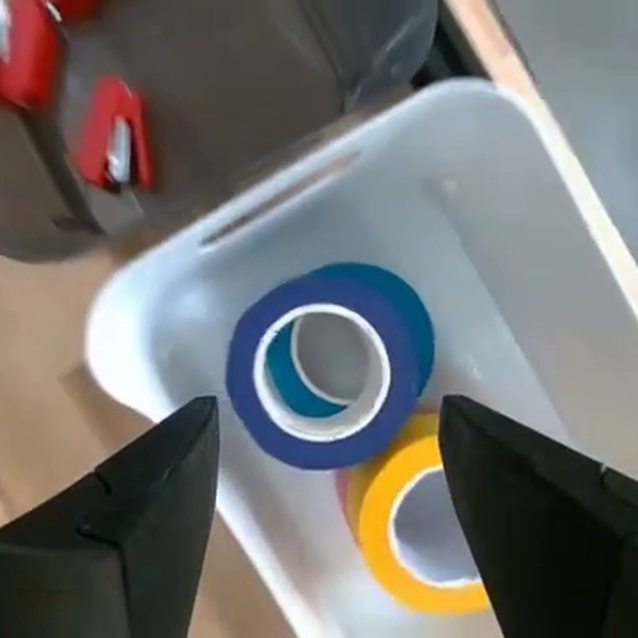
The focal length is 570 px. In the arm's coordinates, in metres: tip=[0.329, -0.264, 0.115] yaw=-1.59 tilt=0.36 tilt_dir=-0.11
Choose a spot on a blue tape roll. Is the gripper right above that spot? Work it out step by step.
Blue tape roll: pixel (334, 442)
Spot straight below the gripper: (303, 371)
Error right in the image ~ 0.007 m
Error up in the image ~ -0.020 m
Image right, in the arm's axes = (cos(yaw), sin(yaw)) = (cos(-1.59), sin(-1.59)) = (-0.019, -1.000)
Image up, in the arm's axes = (-sin(yaw), cos(yaw)) = (1.000, -0.019)
Move = error right * image right + error up * image up = 0.007 * (-0.019, -1.000) + (-0.020) * (1.000, -0.019) = (-0.020, -0.007) m
Target = tip + move = (0.329, -0.264) + (-0.020, -0.007) = (0.309, -0.271) m
Length of the move = sqrt((-0.020)**2 + (-0.007)**2) = 0.021 m
Lined up (within 0.02 m)? 0.021 >= 0.02, so no
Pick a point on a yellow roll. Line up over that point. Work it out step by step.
Yellow roll: pixel (397, 498)
Spot straight below the gripper: (303, 371)
Error right in the image ~ 0.028 m
Error up in the image ~ -0.037 m
Image right, in the arm's axes = (cos(yaw), sin(yaw)) = (cos(-1.59), sin(-1.59)) = (-0.019, -1.000)
Image up, in the arm's axes = (-sin(yaw), cos(yaw)) = (1.000, -0.019)
Move = error right * image right + error up * image up = 0.028 * (-0.019, -1.000) + (-0.037) * (1.000, -0.019) = (-0.038, -0.027) m
Target = tip + move = (0.329, -0.264) + (-0.038, -0.027) = (0.291, -0.291) m
Length of the move = sqrt((-0.038)**2 + (-0.027)**2) = 0.047 m
Lined up to begin with (within 0.02 m)? 0.047 >= 0.02, so no
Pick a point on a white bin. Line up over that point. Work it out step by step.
White bin: pixel (433, 197)
Spot straight below the gripper: (303, 371)
Error right in the image ~ 0.050 m
Error up in the image ~ 0.065 m
Image right, in the arm's axes = (cos(yaw), sin(yaw)) = (cos(-1.59), sin(-1.59)) = (-0.019, -1.000)
Image up, in the arm's axes = (-sin(yaw), cos(yaw)) = (1.000, -0.019)
Move = error right * image right + error up * image up = 0.050 * (-0.019, -1.000) + 0.065 * (1.000, -0.019) = (0.064, -0.051) m
Target = tip + move = (0.329, -0.264) + (0.064, -0.051) = (0.393, -0.315) m
Length of the move = sqrt(0.064**2 + (-0.051)**2) = 0.082 m
Lined up to begin with (within 0.02 m)? 0.082 >= 0.02, so no
